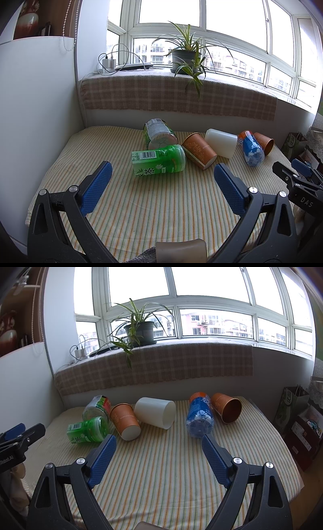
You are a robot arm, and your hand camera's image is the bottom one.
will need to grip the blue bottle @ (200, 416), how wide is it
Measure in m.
About 0.060 meters.
